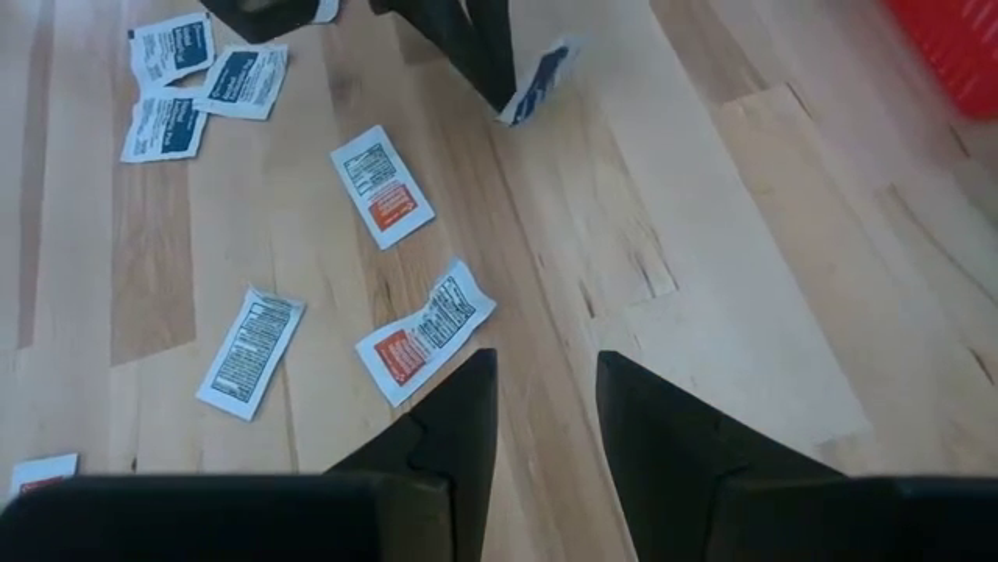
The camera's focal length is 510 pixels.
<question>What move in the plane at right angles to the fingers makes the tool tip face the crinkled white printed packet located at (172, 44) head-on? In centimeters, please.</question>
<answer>left: 21.4, then up: 8.5</answer>
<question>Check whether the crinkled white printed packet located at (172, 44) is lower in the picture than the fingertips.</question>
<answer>no</answer>
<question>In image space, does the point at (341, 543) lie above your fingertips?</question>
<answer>no</answer>
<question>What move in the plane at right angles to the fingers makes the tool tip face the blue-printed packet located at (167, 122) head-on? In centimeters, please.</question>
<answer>left: 20.3, then up: 4.1</answer>
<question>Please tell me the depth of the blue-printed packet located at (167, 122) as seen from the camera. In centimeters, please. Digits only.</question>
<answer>29.0</answer>
